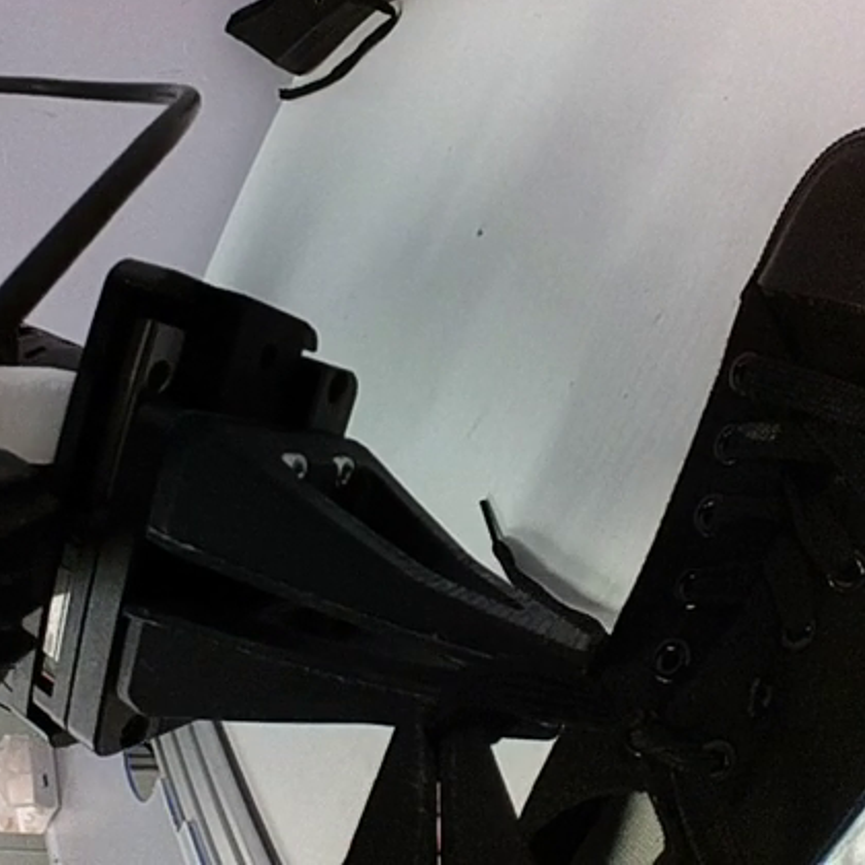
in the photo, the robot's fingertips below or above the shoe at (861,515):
below
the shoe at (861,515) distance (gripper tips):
9.1 centimetres
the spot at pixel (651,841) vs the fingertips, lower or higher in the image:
lower
